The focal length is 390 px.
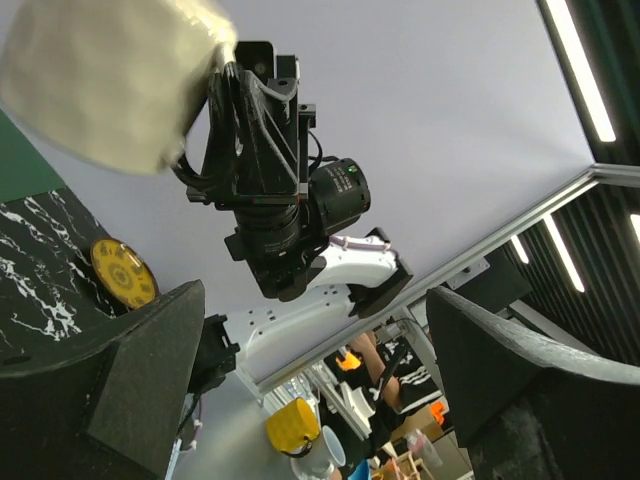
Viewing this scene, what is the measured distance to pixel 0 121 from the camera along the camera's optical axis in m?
0.631

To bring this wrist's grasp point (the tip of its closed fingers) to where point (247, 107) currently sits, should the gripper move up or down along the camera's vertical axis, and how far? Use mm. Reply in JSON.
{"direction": "up", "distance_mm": 86}

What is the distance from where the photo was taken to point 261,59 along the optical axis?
312mm

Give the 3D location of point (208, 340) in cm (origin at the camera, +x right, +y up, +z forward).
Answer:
(-15.4, -13.2, 53.0)

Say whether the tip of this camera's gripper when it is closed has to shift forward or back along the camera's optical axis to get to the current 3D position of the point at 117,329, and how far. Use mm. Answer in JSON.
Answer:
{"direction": "back", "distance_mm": 55}

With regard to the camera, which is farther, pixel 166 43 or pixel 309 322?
pixel 309 322

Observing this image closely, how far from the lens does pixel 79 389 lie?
69 mm

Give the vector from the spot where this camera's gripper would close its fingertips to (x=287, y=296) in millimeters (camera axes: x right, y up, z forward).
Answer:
(-33, -35, 253)

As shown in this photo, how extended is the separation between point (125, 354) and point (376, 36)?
801mm

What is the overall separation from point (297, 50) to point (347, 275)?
0.480 meters

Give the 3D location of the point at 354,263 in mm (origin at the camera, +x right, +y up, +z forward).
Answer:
(41, -24, 479)

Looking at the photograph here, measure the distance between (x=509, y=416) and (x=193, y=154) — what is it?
0.758 m

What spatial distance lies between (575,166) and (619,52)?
6.778 feet

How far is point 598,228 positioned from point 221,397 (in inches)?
147.03

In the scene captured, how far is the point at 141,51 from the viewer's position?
15.2 cm

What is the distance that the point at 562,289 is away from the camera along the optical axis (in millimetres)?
4326

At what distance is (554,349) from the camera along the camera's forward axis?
86 millimetres

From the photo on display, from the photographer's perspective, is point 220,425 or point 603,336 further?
point 603,336

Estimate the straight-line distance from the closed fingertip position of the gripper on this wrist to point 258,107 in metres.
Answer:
0.103

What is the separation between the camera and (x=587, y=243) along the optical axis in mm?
3594

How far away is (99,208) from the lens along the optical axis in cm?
75.2

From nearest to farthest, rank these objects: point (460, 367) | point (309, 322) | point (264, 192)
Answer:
point (460, 367) < point (264, 192) < point (309, 322)

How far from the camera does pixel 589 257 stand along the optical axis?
365.8 cm

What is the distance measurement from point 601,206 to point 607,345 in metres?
1.728

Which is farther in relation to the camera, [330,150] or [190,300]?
[330,150]

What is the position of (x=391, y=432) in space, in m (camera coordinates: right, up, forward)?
(0.310, -0.836, 1.716)

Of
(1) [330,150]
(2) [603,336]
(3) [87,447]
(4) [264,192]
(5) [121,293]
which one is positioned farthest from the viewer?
(2) [603,336]
